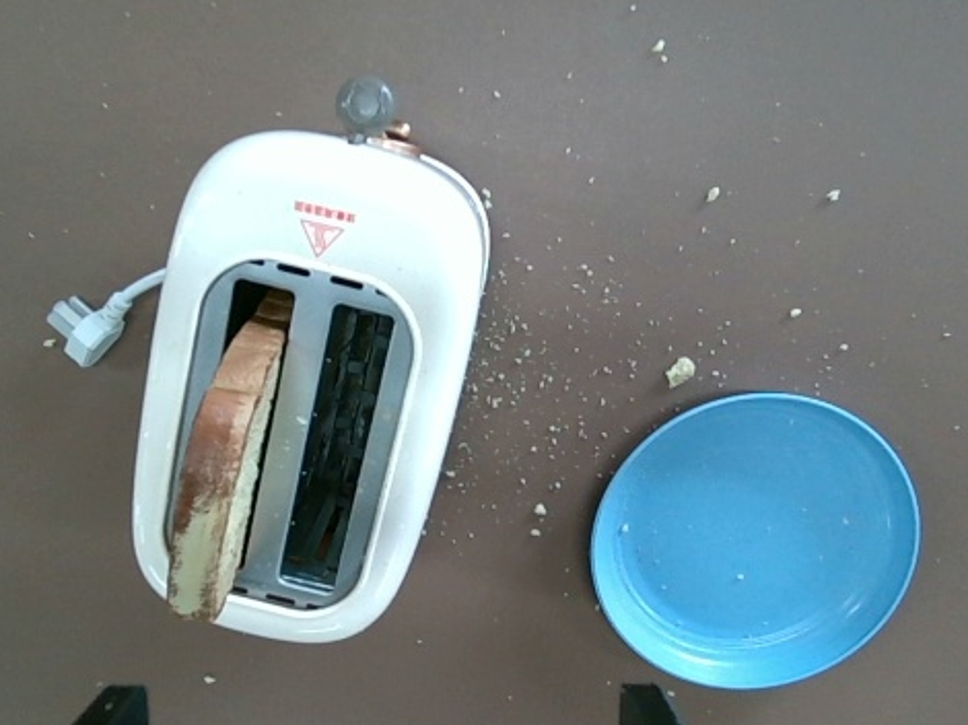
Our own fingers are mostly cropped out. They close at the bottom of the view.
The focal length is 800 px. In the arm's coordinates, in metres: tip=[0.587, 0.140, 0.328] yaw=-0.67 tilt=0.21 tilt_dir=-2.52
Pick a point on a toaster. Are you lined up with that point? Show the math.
Toaster: pixel (328, 266)
Going straight down, the gripper lands at: (436, 428)
Offset right in the picture: about -0.040 m
Offset up in the picture: about 0.069 m
Picture right, in the arm's axes = (cos(yaw), sin(yaw)) = (cos(-0.67), sin(-0.67)) = (0.784, -0.621)
Picture up, in the arm's axes = (-sin(yaw), cos(yaw)) = (0.621, 0.784)
Move = offset right * picture right + offset up * picture up = -0.040 * (0.784, -0.621) + 0.069 * (0.621, 0.784) = (0.011, 0.079) m
Goal = tip + move = (0.587, 0.140) + (0.011, 0.079) = (0.598, 0.219) m
Distance to move = sqrt(0.011^2 + 0.079^2) = 0.080 m
Lined up (within 0.02 m)? 0.080 >= 0.02, so no
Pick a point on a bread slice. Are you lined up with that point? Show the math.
Bread slice: pixel (227, 441)
Going straight down, the gripper lands at: (436, 428)
Offset right in the picture: about -0.066 m
Offset up in the picture: about 0.018 m
Picture right, in the arm's axes = (cos(yaw), sin(yaw)) = (cos(-0.67), sin(-0.67)) = (0.784, -0.621)
Picture up, in the arm's axes = (-sin(yaw), cos(yaw)) = (0.621, 0.784)
Move = offset right * picture right + offset up * picture up = -0.066 * (0.784, -0.621) + 0.018 * (0.621, 0.784) = (-0.041, 0.055) m
Goal = tip + move = (0.587, 0.140) + (-0.041, 0.055) = (0.546, 0.195) m
Distance to move = sqrt((-0.041)^2 + 0.055^2) = 0.069 m
Lined up (within 0.02 m)? 0.069 >= 0.02, so no
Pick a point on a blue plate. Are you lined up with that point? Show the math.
Blue plate: pixel (756, 536)
Going straight down, the gripper lands at: (436, 428)
Offset right in the picture: about 0.191 m
Offset up in the picture: about -0.123 m
Picture right, in the arm's axes = (cos(yaw), sin(yaw)) = (cos(-0.67), sin(-0.67)) = (0.784, -0.621)
Picture up, in the arm's axes = (-sin(yaw), cos(yaw)) = (0.621, 0.784)
Move = offset right * picture right + offset up * picture up = 0.191 * (0.784, -0.621) + (-0.123) * (0.621, 0.784) = (0.073, -0.215) m
Goal = tip + move = (0.587, 0.140) + (0.073, -0.215) = (0.660, -0.075) m
Distance to move = sqrt(0.073^2 + (-0.215)^2) = 0.227 m
Lined up (within 0.02 m)? 0.227 >= 0.02, so no
